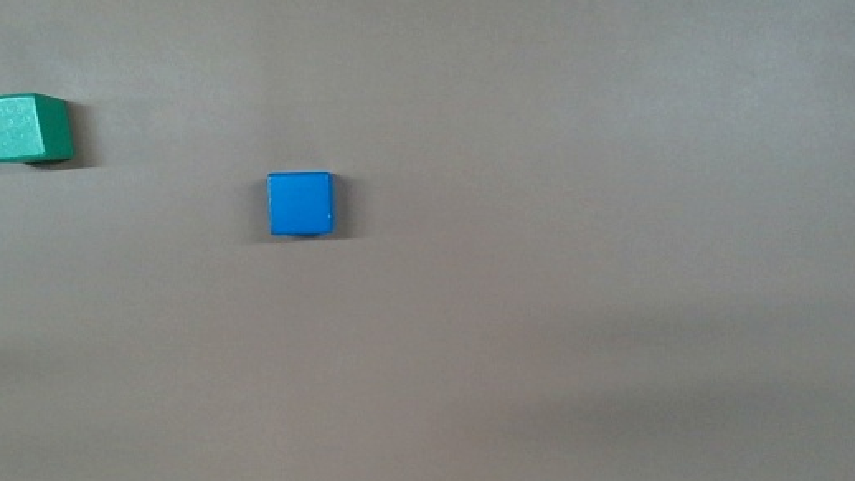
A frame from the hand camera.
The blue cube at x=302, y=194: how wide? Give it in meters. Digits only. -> 0.050
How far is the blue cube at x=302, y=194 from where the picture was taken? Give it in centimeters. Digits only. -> 50.8
